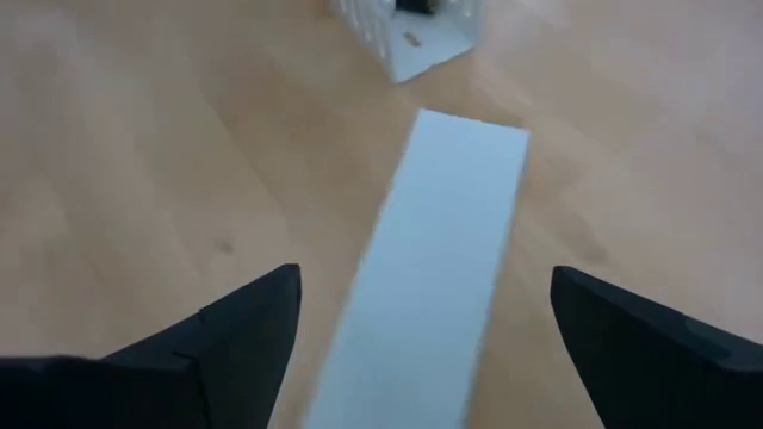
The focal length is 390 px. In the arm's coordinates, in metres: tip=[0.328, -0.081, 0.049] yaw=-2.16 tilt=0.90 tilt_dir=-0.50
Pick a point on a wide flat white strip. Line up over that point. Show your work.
Wide flat white strip: pixel (435, 240)
Where the gripper would land: (426, 327)
Gap right in the image ≈ 0.006 m
Gap up in the image ≈ 0.036 m
Image right, in the arm's axes = (cos(yaw), sin(yaw)) = (cos(-2.16), sin(-2.16)) = (-0.556, -0.831)
Image up, in the arm's axes = (-sin(yaw), cos(yaw)) = (0.831, -0.556)
Move = gap right * image right + gap up * image up = 0.006 * (-0.556, -0.831) + 0.036 * (0.831, -0.556) = (0.027, -0.025) m
New position = tip + move = (0.328, -0.081) + (0.027, -0.025) = (0.355, -0.106) m
Distance to move = sqrt(0.027^2 + (-0.025)^2) = 0.037 m
Lined up before moving (within 0.02 m)? 0.037 >= 0.02, so no
